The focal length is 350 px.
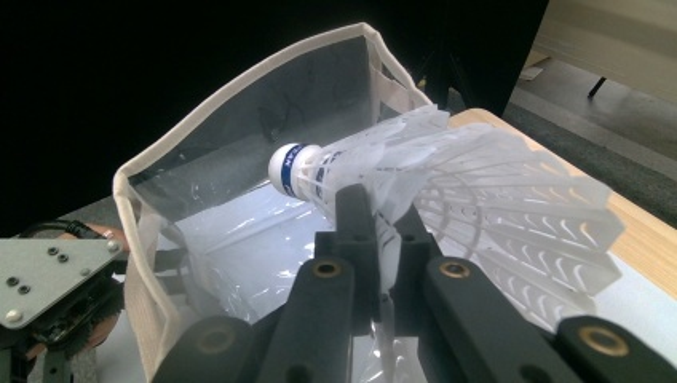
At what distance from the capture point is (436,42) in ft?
4.591

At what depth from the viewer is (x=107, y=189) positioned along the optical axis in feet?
4.025

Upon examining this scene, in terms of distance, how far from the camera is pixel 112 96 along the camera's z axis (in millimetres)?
1026

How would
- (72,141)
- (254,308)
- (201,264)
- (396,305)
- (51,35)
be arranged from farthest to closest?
(72,141) → (51,35) → (201,264) → (254,308) → (396,305)

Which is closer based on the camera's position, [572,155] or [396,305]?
[396,305]

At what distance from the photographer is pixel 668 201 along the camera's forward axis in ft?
3.956

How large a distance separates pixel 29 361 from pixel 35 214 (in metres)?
1.259

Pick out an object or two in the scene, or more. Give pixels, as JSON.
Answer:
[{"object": "shuttlecock", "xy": [415, 184]}]

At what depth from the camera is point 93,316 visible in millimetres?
231

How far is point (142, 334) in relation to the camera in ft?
0.638

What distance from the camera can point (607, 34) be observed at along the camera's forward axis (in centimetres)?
124.2

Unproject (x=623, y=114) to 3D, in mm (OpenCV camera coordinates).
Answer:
(1269, -343, 1530)

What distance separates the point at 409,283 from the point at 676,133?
1.933m

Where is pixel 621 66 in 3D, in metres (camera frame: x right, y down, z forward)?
(1.036, -0.457, 1.258)

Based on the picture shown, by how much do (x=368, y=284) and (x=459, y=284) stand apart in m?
0.021

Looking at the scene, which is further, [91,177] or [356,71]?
[91,177]

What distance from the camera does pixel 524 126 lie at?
5.098 feet

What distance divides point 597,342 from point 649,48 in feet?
5.200
